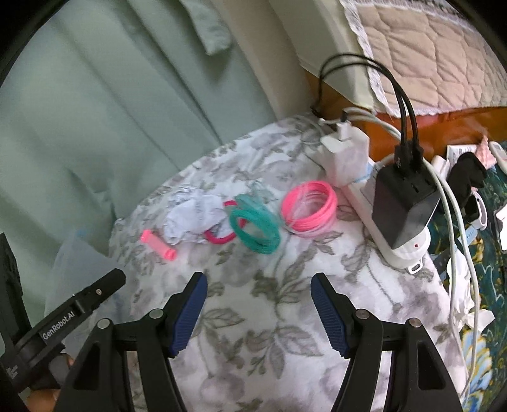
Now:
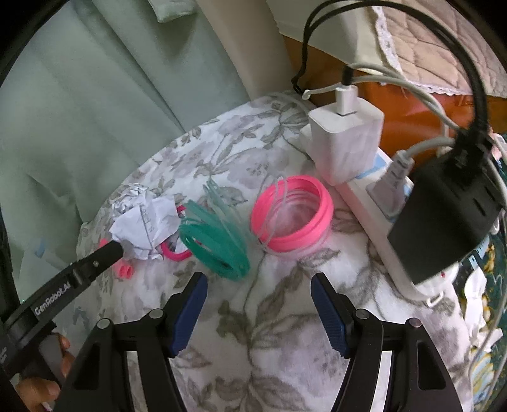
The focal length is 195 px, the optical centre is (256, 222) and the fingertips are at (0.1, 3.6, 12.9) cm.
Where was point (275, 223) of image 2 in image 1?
[298, 215]
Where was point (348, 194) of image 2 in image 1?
[348, 193]
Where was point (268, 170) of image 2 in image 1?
[293, 178]
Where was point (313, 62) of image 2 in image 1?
[328, 92]
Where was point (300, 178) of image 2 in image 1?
[316, 182]
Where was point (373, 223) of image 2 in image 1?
[364, 211]
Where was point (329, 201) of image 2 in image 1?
[334, 196]
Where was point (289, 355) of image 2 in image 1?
[306, 307]
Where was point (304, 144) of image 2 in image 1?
[319, 158]
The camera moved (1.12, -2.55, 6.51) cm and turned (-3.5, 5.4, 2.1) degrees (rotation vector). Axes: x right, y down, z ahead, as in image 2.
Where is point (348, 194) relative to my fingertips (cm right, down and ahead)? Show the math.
Same point in image 1: (348, 193)
Lens distortion: too large to triangulate
Depth ≈ 13.5 cm
Right of the camera ≈ 6.9 cm
Down from the camera ≈ -2.1 cm
Offset = (right, down, depth) - fingertips = (6.9, -2.1, 13.5) - (0.1, 3.6, 12.9) = (6.8, -5.7, 0.6) cm
Between the fingers? no
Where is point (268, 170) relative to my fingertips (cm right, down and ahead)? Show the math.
Same point in image 1: (293, 178)
Lens distortion: small
Corrected for the turn = (293, 178) rotated by (3.5, -5.4, -2.1) degrees = (273, 165)
Parallax in x = 273 - 268 = 5 px, too small to triangulate
Depth ≈ 19.8 cm
Right of the camera = (x - centre x) × depth / focal length = (268 - 256) × 19.8 / 195 = 1.2 cm
Down from the camera = (y - centre y) × depth / focal length = (170 - 222) × 19.8 / 195 = -5.3 cm
Offset = (right, down, depth) - fingertips = (1.2, -5.3, 19.8) - (0.1, 3.6, 12.9) = (1.1, -8.9, 6.9) cm
Between the fingers? no
